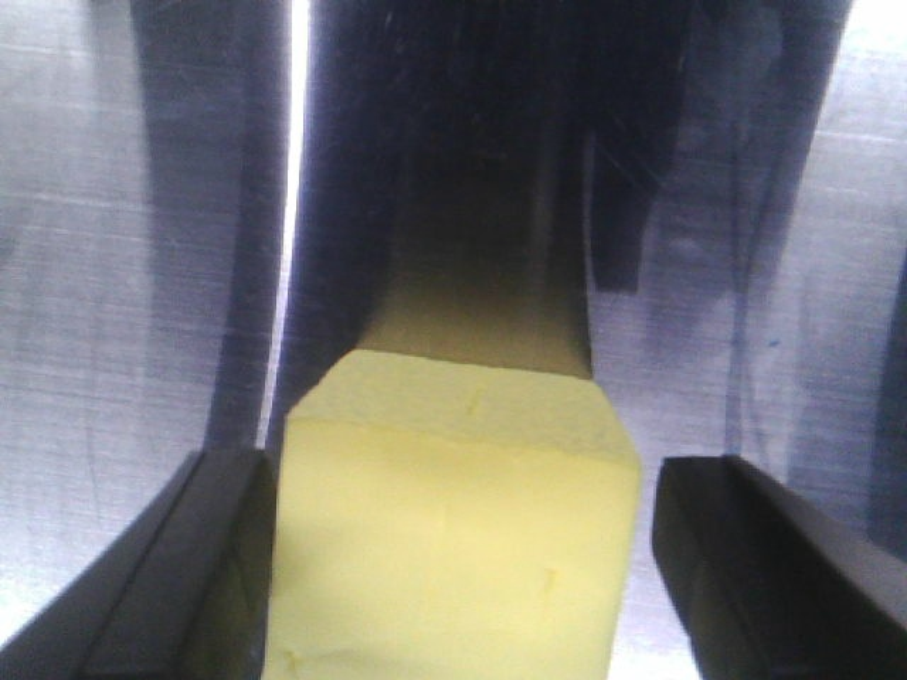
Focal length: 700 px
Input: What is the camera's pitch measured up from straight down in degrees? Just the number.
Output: 12
